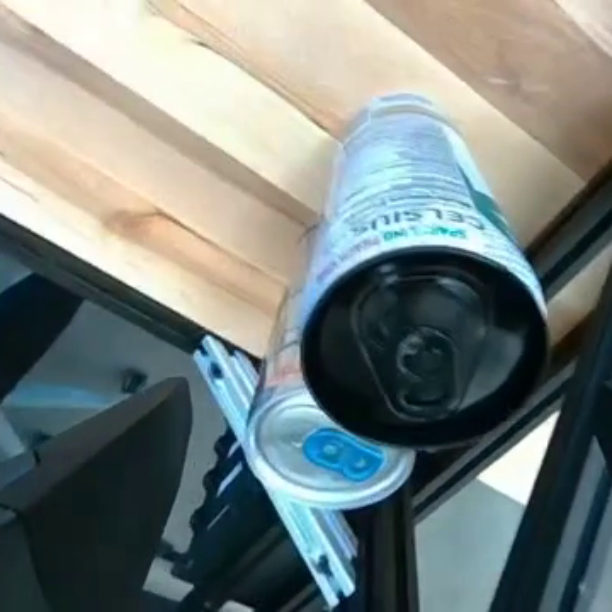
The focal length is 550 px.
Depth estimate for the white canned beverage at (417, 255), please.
~11.2 centimetres
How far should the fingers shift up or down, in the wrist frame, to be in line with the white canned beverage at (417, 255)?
up 2.6 centimetres
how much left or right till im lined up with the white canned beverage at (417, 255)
right 0.2 centimetres
